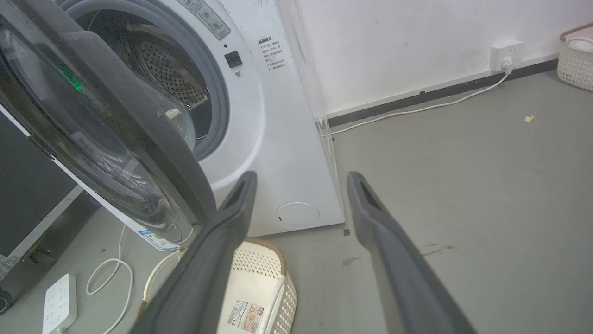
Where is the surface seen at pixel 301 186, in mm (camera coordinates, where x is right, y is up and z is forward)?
(17, -48, 517)

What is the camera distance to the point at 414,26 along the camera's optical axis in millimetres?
771

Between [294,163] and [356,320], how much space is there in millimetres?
346

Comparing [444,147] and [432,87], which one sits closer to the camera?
[444,147]

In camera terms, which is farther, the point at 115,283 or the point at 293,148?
the point at 115,283

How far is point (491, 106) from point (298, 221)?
31.78 inches

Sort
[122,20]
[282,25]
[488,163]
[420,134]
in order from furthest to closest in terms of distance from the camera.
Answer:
[420,134] → [488,163] → [122,20] → [282,25]

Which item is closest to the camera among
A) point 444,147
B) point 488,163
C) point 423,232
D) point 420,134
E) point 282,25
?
point 282,25

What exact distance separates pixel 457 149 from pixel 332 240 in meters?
0.489

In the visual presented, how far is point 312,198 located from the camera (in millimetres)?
543

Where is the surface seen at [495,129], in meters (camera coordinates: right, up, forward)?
(0.648, 0.116, 0.707)

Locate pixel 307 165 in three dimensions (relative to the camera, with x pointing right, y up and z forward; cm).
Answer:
(2.8, 0.0, 47.8)

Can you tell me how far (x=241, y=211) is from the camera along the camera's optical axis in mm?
85

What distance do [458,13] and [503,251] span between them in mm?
766

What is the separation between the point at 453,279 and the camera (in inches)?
17.78

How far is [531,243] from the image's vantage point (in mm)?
446

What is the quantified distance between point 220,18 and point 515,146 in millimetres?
829

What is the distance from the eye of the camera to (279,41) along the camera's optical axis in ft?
1.079

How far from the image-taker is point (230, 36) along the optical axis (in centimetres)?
34.5

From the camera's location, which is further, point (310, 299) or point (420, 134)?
point (420, 134)

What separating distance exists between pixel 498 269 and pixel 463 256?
63 millimetres

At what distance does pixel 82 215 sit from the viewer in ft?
4.000

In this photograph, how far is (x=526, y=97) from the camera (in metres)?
0.761
